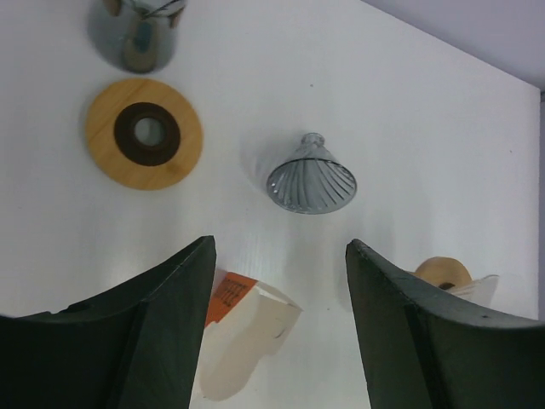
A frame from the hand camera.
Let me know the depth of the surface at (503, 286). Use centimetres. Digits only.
70.0

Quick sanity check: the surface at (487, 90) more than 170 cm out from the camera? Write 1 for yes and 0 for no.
0

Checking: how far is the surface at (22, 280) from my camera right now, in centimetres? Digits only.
30.9

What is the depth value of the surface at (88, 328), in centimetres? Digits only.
5.4

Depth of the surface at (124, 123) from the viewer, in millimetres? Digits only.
343

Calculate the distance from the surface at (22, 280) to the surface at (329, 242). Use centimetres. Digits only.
36.1

